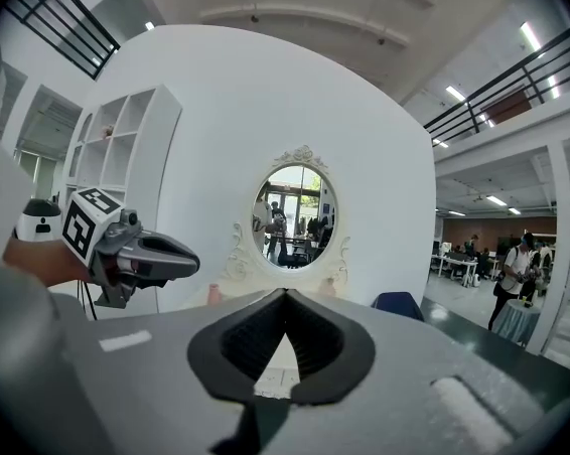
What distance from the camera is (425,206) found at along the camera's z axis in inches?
32.62

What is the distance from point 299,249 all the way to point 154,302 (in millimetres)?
1060

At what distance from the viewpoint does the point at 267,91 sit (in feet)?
2.392

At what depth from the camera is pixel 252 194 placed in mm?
763

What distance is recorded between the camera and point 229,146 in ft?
2.465

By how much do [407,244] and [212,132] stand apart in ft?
4.560

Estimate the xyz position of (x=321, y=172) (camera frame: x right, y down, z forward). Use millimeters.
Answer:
(194, -288, 758)

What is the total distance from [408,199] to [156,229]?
162.2 cm

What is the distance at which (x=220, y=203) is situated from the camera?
0.768 m

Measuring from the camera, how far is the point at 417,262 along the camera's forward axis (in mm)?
849

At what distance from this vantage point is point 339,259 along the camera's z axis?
2.605ft

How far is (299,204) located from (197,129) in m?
0.781

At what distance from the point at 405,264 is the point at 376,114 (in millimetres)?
1017

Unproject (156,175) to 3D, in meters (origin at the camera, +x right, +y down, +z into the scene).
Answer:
(-0.788, -0.307, 0.739)

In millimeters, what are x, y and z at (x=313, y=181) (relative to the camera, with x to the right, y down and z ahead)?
(157, -250, 799)

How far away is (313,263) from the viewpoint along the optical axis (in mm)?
830

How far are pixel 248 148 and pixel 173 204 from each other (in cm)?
55.3

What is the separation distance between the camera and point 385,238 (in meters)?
0.809
